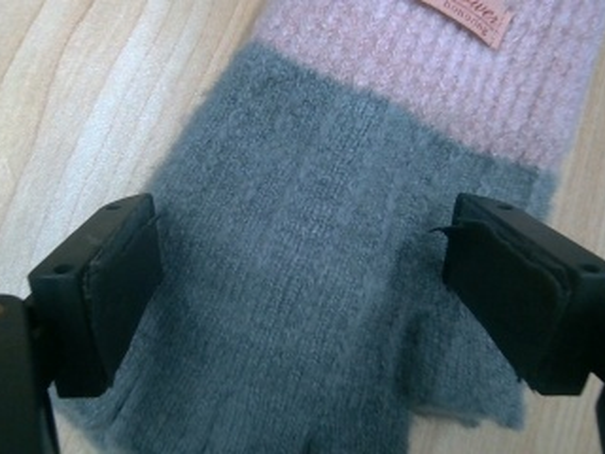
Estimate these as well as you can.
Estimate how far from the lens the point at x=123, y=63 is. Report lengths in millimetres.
Looks like 124 mm.
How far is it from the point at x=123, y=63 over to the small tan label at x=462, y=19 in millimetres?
They're about 106 mm apart.
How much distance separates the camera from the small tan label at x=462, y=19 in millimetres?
Close to 130 mm.
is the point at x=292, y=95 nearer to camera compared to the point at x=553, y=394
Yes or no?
no
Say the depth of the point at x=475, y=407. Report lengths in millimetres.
Looks like 111 mm.
